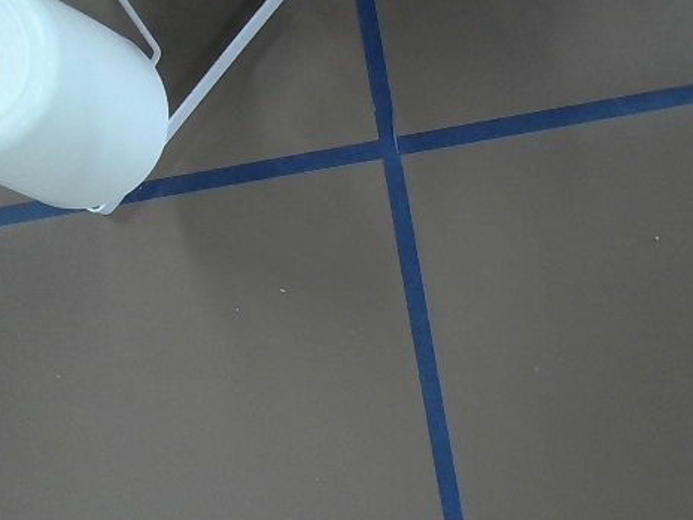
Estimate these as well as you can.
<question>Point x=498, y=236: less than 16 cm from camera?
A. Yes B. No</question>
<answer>B.</answer>
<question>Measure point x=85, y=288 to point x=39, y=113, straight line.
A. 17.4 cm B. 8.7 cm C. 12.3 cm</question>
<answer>A.</answer>
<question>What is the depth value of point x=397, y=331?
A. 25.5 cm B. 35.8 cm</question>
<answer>B.</answer>
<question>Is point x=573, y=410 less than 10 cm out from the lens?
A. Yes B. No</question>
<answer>B.</answer>
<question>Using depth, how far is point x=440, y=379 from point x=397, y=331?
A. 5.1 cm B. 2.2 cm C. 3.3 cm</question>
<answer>C.</answer>
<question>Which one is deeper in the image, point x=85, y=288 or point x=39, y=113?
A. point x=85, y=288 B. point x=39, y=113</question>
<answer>A.</answer>
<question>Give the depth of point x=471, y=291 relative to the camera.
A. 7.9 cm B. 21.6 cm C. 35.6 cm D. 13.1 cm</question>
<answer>C.</answer>
